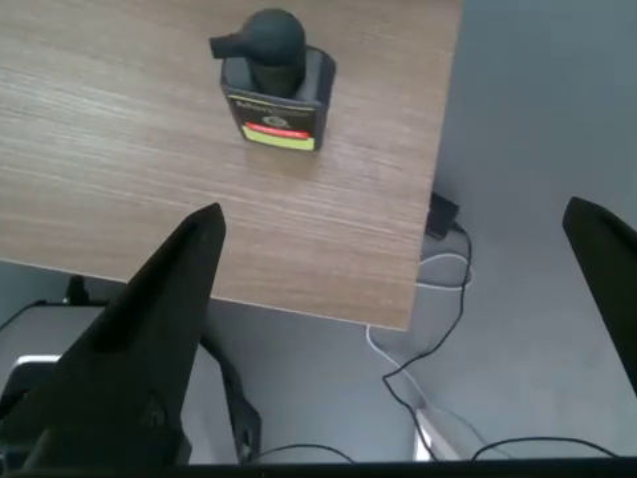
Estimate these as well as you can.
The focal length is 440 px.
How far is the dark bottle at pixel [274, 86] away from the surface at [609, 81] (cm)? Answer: 128.4 centimetres
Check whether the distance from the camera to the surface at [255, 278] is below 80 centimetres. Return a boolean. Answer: true
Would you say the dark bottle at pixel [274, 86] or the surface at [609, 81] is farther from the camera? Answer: the surface at [609, 81]
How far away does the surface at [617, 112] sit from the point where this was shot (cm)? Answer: 113.3 centimetres
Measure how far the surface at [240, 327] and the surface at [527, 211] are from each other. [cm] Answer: 78.6 centimetres
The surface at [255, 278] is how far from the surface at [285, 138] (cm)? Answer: 10.6 centimetres
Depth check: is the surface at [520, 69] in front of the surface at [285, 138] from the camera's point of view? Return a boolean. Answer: false
